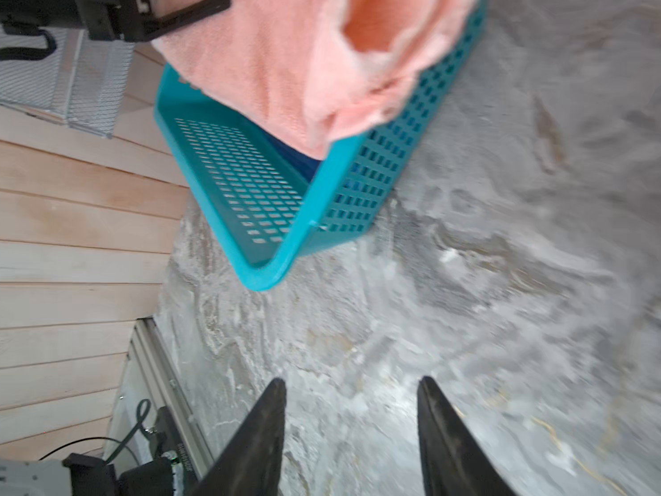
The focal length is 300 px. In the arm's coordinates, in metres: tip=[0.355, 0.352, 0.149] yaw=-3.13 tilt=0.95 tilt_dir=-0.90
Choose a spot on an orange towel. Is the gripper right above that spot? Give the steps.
Orange towel: pixel (283, 41)
Spot straight below the gripper: (347, 394)
Gap right in the image ≈ -0.095 m
Gap up in the image ≈ 0.208 m
Image right, in the arm's axes = (cos(yaw), sin(yaw)) = (cos(-3.13), sin(-3.13)) = (-1.000, -0.012)
Image up, in the arm's axes = (-sin(yaw), cos(yaw)) = (0.012, -1.000)
Move = gap right * image right + gap up * image up = -0.095 * (-1.000, -0.012) + 0.208 * (0.012, -1.000) = (0.097, -0.207) m
New position = tip + move = (0.355, 0.352) + (0.097, -0.207) = (0.452, 0.145) m
Length of the move = sqrt(0.097^2 + (-0.207)^2) = 0.229 m
Lined up (within 0.02 m)? 0.229 >= 0.02, so no
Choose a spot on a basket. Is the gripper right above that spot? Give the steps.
Basket: pixel (277, 216)
Spot straight below the gripper: (347, 394)
Gap right in the image ≈ -0.139 m
Gap up in the image ≈ 0.092 m
Image right, in the arm's axes = (cos(yaw), sin(yaw)) = (cos(-3.13), sin(-3.13)) = (-1.000, -0.012)
Image up, in the arm's axes = (-sin(yaw), cos(yaw)) = (0.012, -1.000)
Move = gap right * image right + gap up * image up = -0.139 * (-1.000, -0.012) + 0.092 * (0.012, -1.000) = (0.140, -0.090) m
New position = tip + move = (0.355, 0.352) + (0.140, -0.090) = (0.495, 0.262) m
Length of the move = sqrt(0.140^2 + (-0.090)^2) = 0.166 m
Lined up (within 0.02 m)? 0.166 >= 0.02, so no
